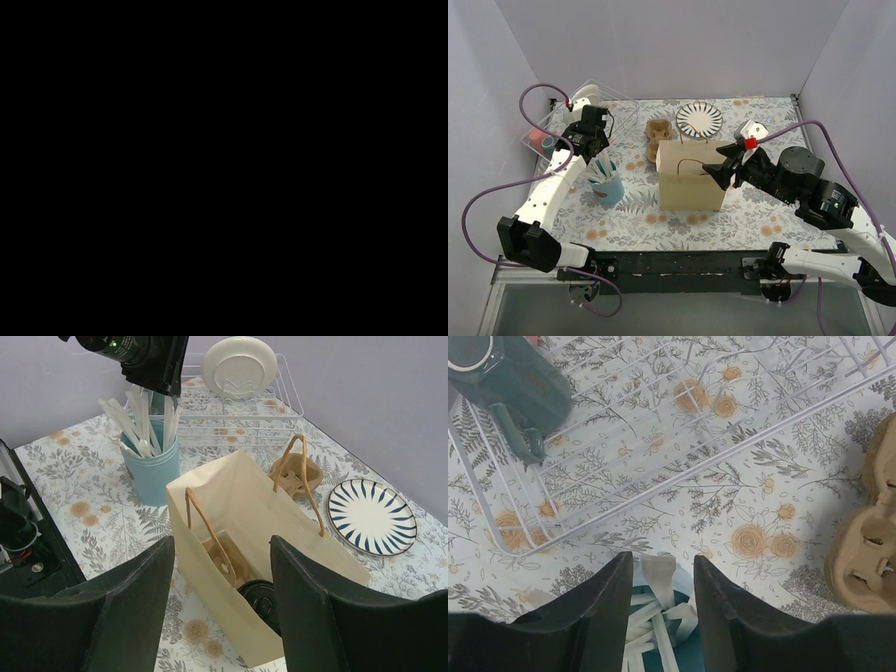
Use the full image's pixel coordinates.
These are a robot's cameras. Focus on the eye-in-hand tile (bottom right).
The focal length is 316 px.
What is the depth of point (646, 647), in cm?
24.6
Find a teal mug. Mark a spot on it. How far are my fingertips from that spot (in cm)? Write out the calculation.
Where the fingertips would meet: pixel (661, 562), depth ~ 14.9 cm
Teal mug: pixel (510, 376), depth ~ 25.9 cm
Forward = object depth - fingertip depth = 25.9 - 14.9 = 11.0 cm
Right of the fingertips ~ -12.7 cm
Down from the fingertips ~ -14.0 cm
Total distance = sqrt(forward**2 + right**2 + down**2) = sqrt(11.0**2 + (-12.7)**2 + (-14.0)**2) = 21.9 cm
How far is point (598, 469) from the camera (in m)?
0.366
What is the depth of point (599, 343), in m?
0.370
